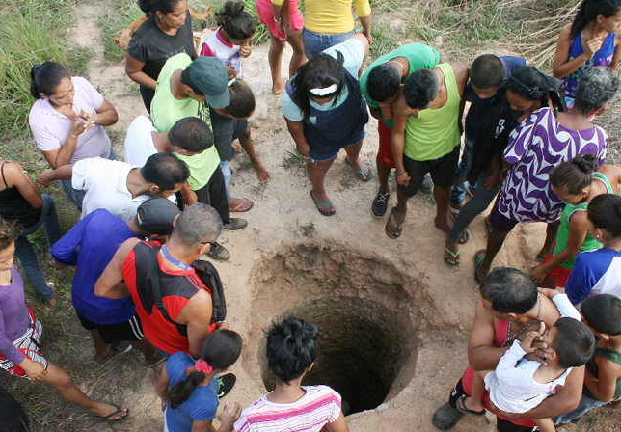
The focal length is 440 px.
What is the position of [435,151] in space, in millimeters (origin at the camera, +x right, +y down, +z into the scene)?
(873, -449, 3085)

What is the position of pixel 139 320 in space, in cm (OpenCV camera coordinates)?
(-104, 63, 263)

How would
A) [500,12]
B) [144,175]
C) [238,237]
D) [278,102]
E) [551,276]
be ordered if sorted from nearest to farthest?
1. [144,175]
2. [551,276]
3. [238,237]
4. [278,102]
5. [500,12]

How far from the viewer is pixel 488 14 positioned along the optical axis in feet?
18.9

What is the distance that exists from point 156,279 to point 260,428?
0.84 metres

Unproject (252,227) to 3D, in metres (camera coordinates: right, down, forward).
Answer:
(-0.50, 0.10, 3.77)

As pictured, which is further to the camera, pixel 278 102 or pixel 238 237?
pixel 278 102

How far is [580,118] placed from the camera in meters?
2.51

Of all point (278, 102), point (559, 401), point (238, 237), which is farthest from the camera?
point (278, 102)

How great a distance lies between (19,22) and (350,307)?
514cm

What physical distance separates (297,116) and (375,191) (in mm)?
1266

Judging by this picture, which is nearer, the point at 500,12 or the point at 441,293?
the point at 441,293

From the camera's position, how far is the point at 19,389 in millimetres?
2804

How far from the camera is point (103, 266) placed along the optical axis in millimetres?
2341

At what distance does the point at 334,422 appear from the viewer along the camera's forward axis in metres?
1.94

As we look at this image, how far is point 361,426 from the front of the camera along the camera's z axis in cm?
273

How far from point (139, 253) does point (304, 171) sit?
226cm

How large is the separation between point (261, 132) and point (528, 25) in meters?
3.80

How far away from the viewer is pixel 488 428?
107 inches

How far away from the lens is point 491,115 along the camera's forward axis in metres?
2.84

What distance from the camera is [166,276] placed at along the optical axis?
6.87ft

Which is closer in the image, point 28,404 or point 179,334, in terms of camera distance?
point 179,334

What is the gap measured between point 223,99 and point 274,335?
162cm
